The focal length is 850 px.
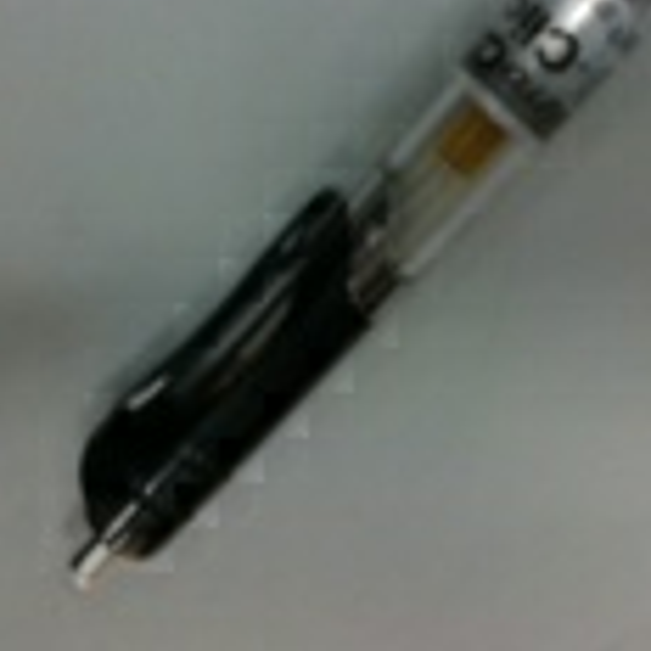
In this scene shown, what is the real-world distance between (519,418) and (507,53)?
0.045m

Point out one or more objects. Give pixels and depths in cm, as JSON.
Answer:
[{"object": "pen", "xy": [277, 367], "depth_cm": 9.8}]

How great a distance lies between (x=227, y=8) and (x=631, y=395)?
0.065m

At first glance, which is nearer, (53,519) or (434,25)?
(434,25)

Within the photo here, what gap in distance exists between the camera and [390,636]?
11.8 cm

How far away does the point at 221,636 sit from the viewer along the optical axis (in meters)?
0.120

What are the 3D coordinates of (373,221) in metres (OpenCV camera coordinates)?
(0.005, -0.011, 0.092)

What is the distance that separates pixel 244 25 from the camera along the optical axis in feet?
0.308

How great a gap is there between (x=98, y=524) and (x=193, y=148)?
0.046 meters

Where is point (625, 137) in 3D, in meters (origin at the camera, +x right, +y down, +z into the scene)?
(0.034, -0.021, 0.096)

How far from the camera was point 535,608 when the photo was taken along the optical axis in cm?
11.5

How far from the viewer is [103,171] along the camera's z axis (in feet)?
0.326

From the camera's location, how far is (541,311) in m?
0.102

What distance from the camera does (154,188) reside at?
0.100 meters

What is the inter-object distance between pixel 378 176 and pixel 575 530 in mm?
55

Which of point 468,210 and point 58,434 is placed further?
point 58,434

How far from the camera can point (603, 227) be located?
99 mm
